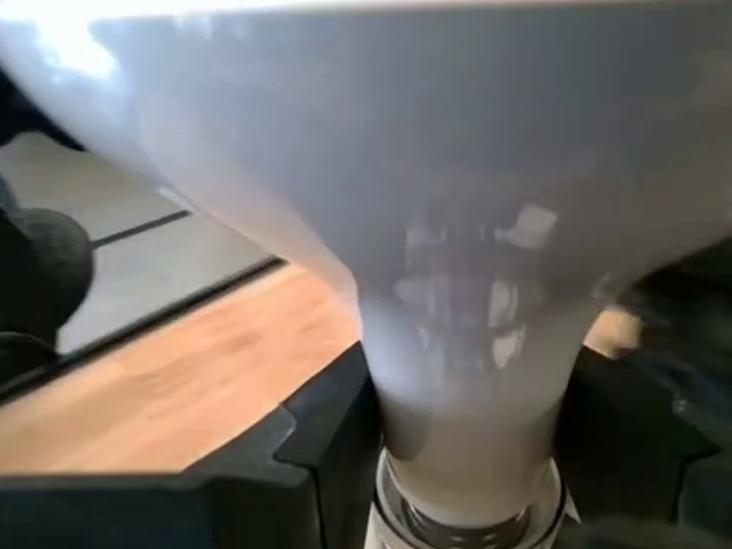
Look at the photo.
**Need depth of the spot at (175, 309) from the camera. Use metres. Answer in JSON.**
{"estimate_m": 0.295}

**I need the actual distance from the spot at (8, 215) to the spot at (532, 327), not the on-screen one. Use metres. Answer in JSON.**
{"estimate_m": 0.648}

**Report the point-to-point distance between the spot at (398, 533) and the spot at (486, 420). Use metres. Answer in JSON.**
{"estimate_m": 0.041}

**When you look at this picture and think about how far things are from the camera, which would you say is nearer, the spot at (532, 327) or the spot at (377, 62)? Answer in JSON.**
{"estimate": "spot at (377, 62)"}

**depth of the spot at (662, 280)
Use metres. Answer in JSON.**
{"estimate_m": 0.152}

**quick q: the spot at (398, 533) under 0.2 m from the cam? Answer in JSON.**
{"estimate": true}

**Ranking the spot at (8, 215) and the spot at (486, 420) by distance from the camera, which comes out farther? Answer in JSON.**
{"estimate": "spot at (8, 215)"}

